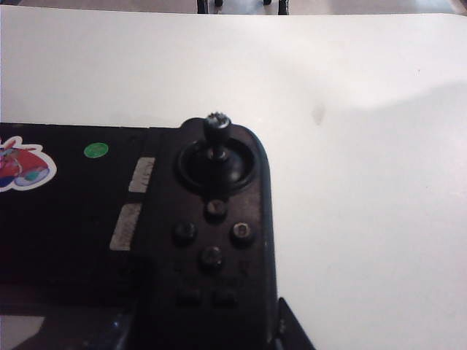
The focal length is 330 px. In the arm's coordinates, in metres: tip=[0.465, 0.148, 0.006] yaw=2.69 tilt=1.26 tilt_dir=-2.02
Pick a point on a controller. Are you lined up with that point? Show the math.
Controller: pixel (148, 224)
Where the gripper would land if lowered vertically: (206, 303)
Offset right in the picture ≈ -0.022 m
Offset up in the picture ≈ 0.025 m
Picture right, in the arm's axes = (cos(yaw), sin(yaw)) = (cos(2.69), sin(2.69)) = (-0.900, 0.436)
Picture up, in the arm's axes = (-sin(yaw), cos(yaw)) = (-0.436, -0.900)
Move = offset right · picture right + offset up · picture up = -0.022 · (-0.900, 0.436) + 0.025 · (-0.436, -0.900) = (0.009, -0.032) m
Goal = tip + move = (0.465, 0.148) + (0.009, -0.032) = (0.474, 0.116) m
Distance to move = √(0.009² + (-0.032)²) = 0.033 m
Lined up (within 0.02 m)? 0.033 ≥ 0.02, so no
